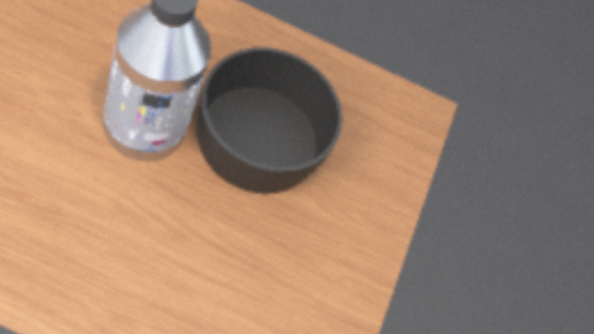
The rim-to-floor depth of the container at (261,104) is 0.05 m.
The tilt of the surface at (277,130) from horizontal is 0 degrees.
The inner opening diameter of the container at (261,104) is 0.11 m.
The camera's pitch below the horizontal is 56 degrees.
